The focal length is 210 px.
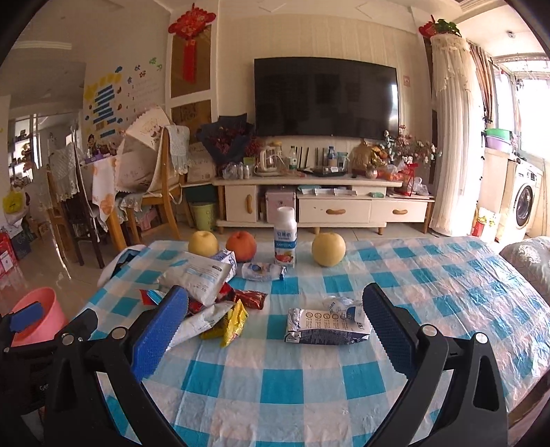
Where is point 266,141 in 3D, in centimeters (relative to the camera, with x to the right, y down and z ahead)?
(-7.4, -67.1, 167.6)

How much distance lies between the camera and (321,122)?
1560 millimetres

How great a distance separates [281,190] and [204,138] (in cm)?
72.6

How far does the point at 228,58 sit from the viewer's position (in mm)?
1430

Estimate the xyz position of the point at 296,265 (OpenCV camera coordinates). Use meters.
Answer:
(0.051, 0.099, 0.497)

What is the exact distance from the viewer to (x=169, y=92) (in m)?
1.564

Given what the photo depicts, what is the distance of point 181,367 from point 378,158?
5.880ft

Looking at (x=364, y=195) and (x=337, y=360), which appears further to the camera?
(x=364, y=195)

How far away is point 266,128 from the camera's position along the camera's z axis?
1.610 m

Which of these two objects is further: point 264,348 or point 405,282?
point 405,282

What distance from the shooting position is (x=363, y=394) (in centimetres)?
19.4

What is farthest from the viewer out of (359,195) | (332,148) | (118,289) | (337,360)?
(332,148)

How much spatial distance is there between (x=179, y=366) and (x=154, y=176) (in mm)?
1408

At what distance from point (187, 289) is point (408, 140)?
1960 millimetres

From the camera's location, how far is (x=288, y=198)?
1518 mm

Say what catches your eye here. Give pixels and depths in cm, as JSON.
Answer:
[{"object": "television", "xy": [326, 99], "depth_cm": 147.6}, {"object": "blue-checked table", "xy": [275, 383], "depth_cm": 22.8}]

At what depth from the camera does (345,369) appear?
9.36 inches

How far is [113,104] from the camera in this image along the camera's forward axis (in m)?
1.631
